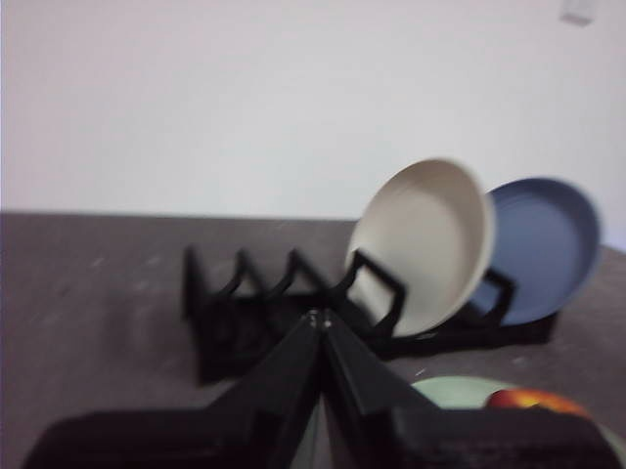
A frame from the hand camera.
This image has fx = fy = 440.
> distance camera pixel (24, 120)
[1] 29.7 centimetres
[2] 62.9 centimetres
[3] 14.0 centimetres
2
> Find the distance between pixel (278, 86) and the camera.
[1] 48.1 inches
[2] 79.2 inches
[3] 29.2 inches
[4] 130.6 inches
3
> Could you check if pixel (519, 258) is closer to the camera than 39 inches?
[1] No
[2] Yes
2
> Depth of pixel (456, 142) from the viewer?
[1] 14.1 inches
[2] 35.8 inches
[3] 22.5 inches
2
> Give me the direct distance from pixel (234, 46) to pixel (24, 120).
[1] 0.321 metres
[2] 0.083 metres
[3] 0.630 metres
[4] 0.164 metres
1
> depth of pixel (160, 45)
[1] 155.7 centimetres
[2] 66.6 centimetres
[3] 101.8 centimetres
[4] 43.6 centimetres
2
